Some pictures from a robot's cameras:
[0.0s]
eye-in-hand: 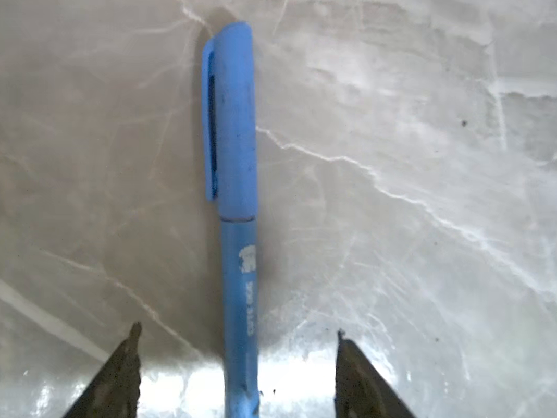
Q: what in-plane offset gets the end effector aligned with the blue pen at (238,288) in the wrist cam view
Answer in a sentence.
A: You'd go 0.002m right and 0.004m up.
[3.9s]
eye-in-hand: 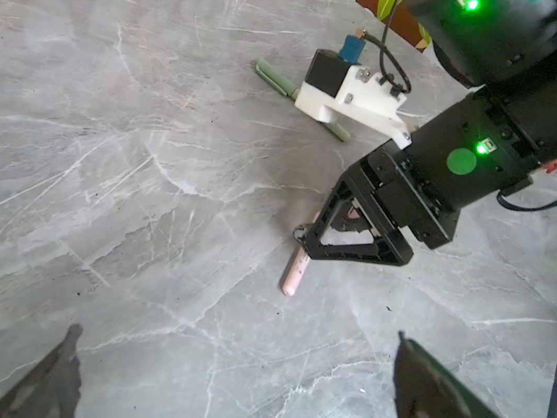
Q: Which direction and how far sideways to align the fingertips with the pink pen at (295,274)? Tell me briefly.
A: 0.051m right, roughly.
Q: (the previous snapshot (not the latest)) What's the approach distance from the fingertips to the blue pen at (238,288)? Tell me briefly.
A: About 0.022m.
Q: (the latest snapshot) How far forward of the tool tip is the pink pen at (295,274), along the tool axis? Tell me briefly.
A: About 0.159m, forward only.
